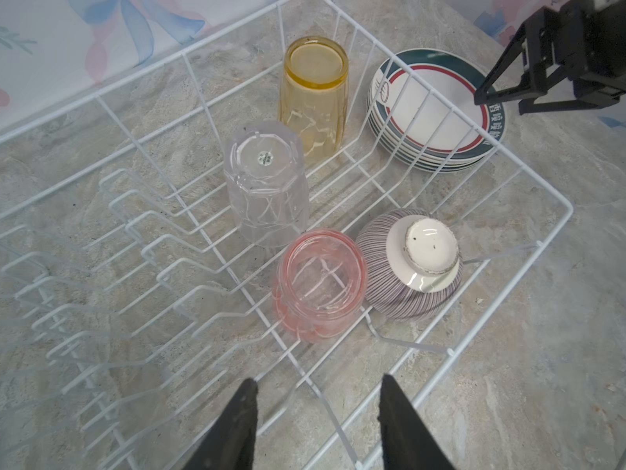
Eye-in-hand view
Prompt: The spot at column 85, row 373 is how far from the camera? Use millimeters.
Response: Its depth is about 245 mm.

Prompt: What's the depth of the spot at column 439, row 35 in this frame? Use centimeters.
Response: I'd say 46 cm.

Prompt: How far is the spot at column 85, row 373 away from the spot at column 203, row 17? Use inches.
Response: Looks like 19 in.

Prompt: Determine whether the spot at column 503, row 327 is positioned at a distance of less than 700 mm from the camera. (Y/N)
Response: Y

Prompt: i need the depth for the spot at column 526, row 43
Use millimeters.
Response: Roughly 261 mm from the viewpoint.

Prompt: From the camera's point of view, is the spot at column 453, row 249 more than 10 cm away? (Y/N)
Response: Y

